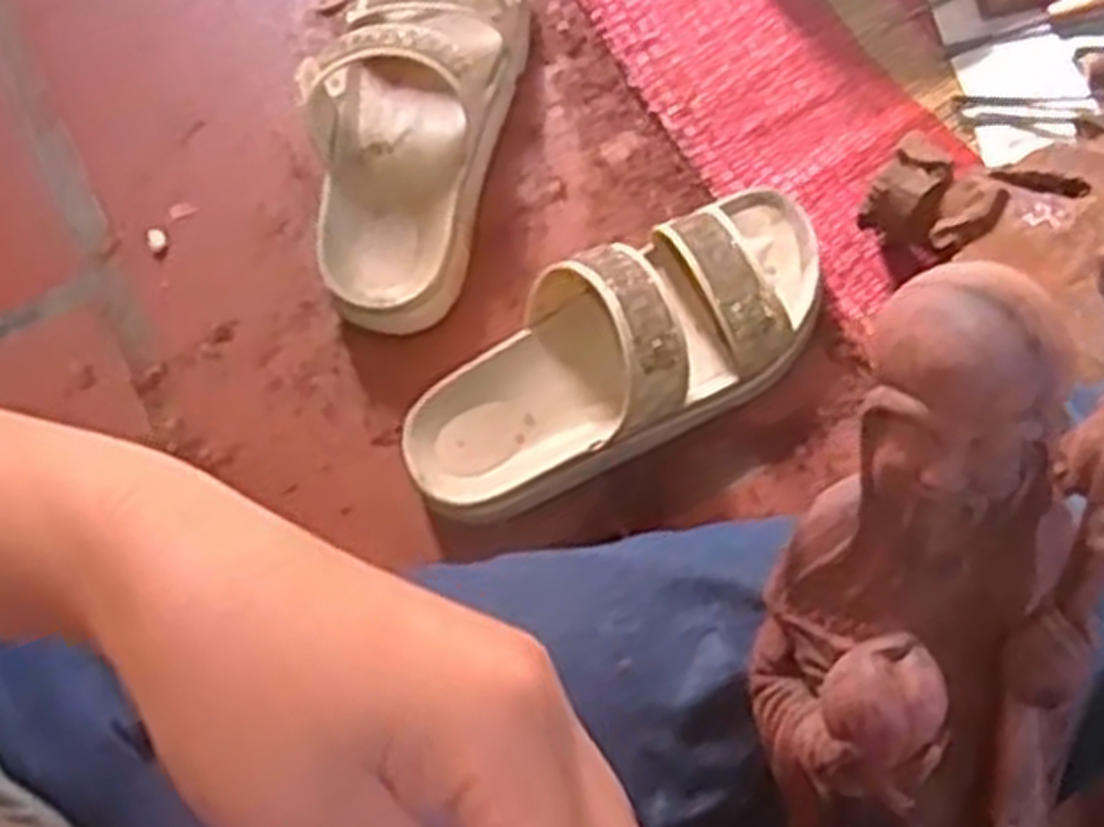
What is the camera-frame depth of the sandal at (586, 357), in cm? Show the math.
Edge pixels: (402, 459), (818, 250)
Actual size across the line of sight ≈ 22.5 cm
Size in the image = √((818 − 402)² + (459 − 250)²) = 466 px
Focal length ≈ 1290 px
Distance from the camera = focal length × actual size ÷ size in the image = 1290 × 22.5 ÷ 466 = 62.3 cm
